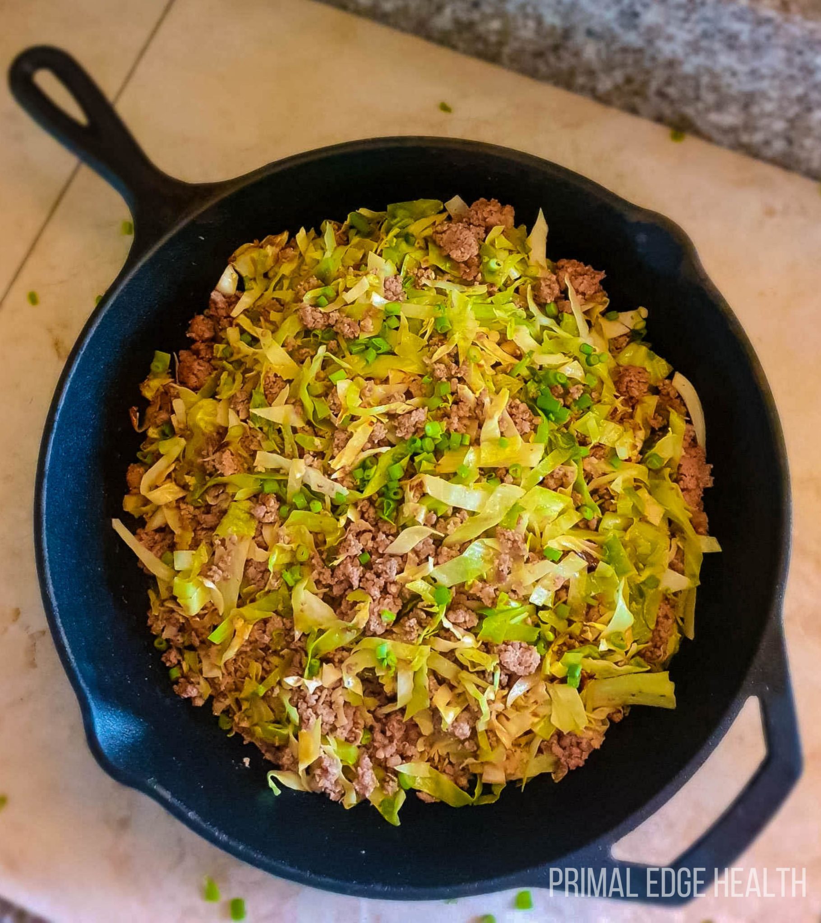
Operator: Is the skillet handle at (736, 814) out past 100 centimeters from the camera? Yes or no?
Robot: no
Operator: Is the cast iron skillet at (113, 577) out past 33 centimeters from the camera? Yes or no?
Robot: yes
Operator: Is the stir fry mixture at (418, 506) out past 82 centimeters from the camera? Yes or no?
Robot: no
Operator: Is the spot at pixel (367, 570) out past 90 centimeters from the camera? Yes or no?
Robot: no
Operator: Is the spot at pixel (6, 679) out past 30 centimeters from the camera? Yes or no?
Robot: yes
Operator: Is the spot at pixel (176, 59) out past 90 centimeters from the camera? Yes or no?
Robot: no
